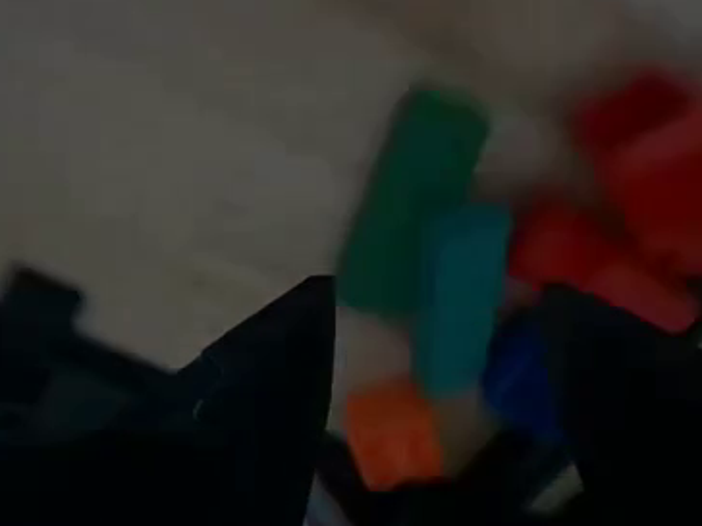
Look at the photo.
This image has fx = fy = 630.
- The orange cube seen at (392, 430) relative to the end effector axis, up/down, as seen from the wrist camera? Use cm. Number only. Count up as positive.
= -10.2
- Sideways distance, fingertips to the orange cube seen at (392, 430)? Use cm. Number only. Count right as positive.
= -0.7
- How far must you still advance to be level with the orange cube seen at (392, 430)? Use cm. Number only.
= 8.3
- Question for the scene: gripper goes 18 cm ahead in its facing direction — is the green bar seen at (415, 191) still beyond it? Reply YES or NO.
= NO
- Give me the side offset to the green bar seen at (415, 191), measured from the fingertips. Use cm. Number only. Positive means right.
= -0.1
